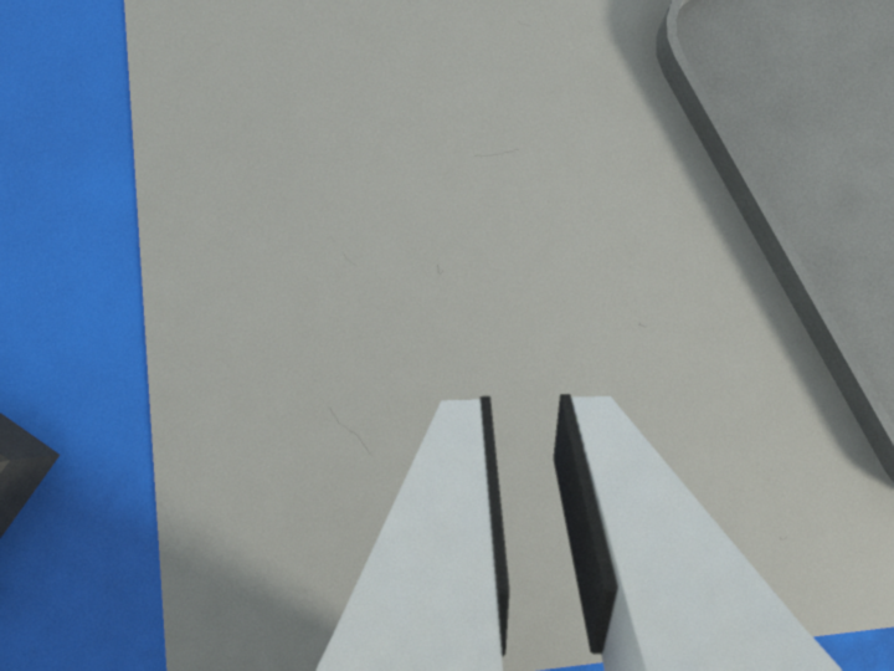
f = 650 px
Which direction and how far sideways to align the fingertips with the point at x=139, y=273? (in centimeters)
10.1 left
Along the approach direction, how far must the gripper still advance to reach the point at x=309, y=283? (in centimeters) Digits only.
9.8
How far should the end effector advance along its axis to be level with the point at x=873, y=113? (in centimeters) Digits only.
12.7
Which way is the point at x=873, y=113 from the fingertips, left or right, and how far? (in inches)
4.6 right
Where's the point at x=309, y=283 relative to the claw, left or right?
left
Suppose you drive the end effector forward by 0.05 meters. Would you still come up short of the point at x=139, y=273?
yes
